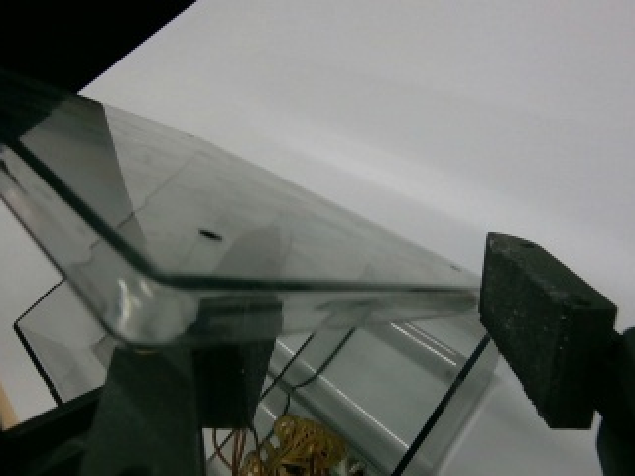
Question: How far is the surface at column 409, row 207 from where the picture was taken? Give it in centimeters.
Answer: 22.9 centimetres.

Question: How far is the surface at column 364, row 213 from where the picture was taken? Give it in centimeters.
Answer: 23.7 centimetres.

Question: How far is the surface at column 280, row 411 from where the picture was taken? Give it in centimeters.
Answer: 18.3 centimetres.

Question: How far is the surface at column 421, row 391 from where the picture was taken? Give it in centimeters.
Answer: 17.1 centimetres.

